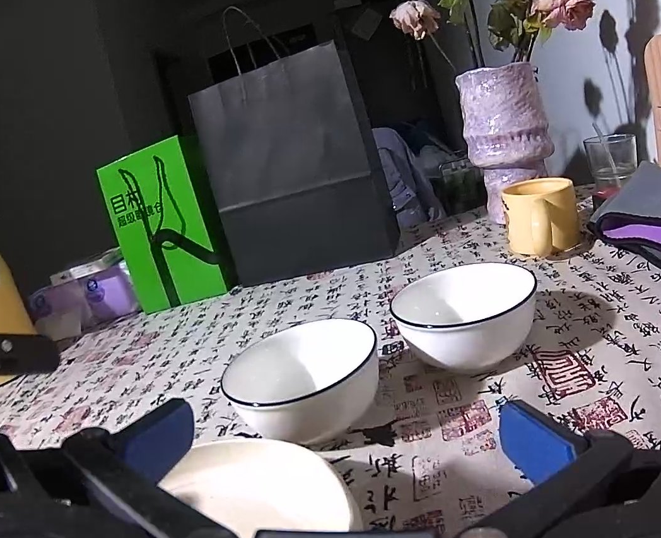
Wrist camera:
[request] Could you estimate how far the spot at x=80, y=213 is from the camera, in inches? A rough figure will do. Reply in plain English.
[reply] The z-distance from the camera to the spot at x=80, y=213 is 113 inches.
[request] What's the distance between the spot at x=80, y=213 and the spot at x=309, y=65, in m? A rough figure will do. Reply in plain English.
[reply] The direct distance between the spot at x=80, y=213 and the spot at x=309, y=65 works out to 2.81 metres.
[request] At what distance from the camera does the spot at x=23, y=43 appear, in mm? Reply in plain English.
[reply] The camera sees the spot at x=23, y=43 at a depth of 2498 millimetres.
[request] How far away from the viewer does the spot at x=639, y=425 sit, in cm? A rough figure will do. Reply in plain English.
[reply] From the viewpoint of this photo, the spot at x=639, y=425 is 23 centimetres away.
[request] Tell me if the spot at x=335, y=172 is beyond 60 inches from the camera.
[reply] No.
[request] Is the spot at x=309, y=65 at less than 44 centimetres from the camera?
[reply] No.
